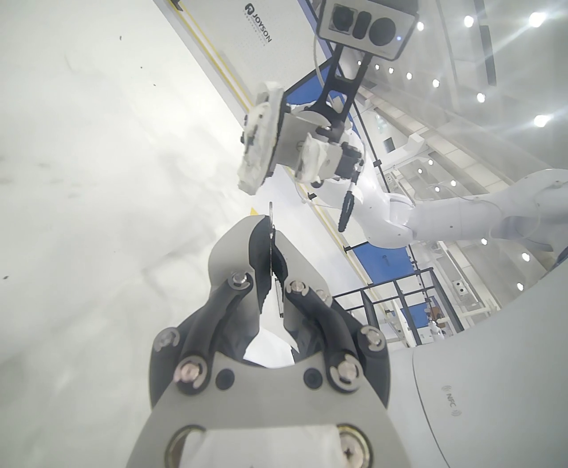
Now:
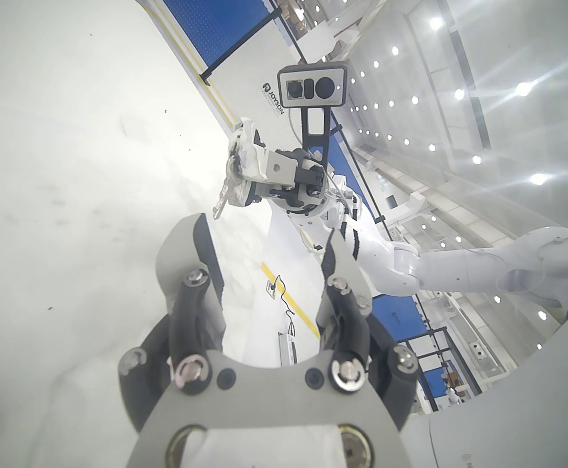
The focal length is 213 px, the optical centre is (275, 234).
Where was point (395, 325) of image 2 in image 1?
[385, 267]
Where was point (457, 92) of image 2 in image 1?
[466, 19]
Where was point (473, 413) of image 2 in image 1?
[455, 349]
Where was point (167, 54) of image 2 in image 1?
out of view
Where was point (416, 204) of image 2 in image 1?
[415, 147]
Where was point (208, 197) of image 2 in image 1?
[185, 144]
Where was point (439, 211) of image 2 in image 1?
[436, 154]
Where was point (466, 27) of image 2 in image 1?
out of view
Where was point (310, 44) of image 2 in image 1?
out of view
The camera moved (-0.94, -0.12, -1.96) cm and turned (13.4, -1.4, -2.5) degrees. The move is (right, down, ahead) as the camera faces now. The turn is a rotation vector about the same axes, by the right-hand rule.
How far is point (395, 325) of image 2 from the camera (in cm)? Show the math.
Same point in image 1: (385, 267)
Lens distortion: small
Corrected for the turn = (385, 267) rotated by (-13.4, 1.4, 2.5) degrees = (397, 327)
Shift in x = 397 - 395 = 2 px, too small to triangulate
Depth by eye ≈ 448.8 cm
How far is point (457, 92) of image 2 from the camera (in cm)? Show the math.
Same point in image 1: (466, 19)
Lens distortion: too large to triangulate
Depth by eye ≈ 424.5 cm
